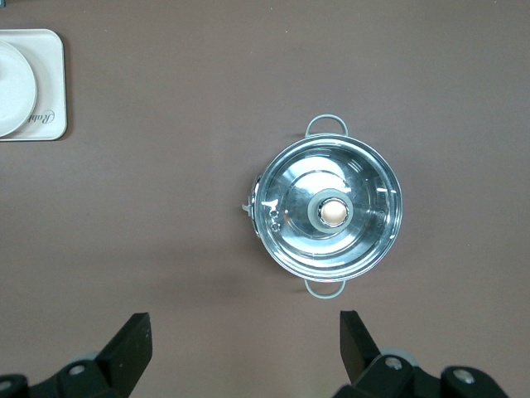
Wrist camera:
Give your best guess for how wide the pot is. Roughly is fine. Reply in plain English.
Around 243 millimeters across.
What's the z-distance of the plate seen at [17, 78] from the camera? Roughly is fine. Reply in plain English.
It's about 648 millimeters away.
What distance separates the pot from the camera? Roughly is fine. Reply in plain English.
The pot sits about 475 millimeters away.
